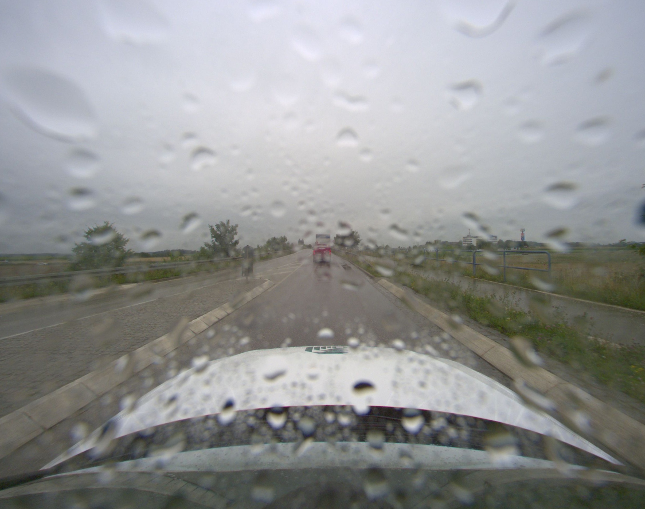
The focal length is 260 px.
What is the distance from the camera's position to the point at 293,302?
7555 mm

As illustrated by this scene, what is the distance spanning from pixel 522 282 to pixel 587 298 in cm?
240

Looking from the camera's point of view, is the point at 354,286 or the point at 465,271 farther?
the point at 465,271

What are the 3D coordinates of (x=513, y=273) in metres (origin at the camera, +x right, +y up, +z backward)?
(7.98, -0.77, -10.81)

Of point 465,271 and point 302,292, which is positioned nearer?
point 302,292

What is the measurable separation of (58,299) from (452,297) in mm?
12721

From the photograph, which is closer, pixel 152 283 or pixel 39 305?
pixel 39 305

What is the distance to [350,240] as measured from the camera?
73896 millimetres

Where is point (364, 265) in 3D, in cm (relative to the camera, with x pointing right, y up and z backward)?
(319, -78, -1929)

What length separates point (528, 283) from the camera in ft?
28.1

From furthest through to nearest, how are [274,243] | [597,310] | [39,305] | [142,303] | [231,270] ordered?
[274,243] > [231,270] > [39,305] > [142,303] > [597,310]

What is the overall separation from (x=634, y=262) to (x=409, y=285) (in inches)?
248

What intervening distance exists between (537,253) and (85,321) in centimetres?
1197

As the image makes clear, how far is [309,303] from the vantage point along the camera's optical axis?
7383mm

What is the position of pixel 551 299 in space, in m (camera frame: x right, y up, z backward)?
(5.83, -1.12, -6.60)

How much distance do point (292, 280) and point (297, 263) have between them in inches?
497

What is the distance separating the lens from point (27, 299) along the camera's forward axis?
863 centimetres

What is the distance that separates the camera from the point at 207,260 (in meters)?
19.5

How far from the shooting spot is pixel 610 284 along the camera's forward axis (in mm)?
6423

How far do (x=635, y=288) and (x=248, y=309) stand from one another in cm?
928

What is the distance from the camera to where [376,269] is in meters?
15.1

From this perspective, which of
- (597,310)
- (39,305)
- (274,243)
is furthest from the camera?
(274,243)

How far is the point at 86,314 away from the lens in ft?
21.6
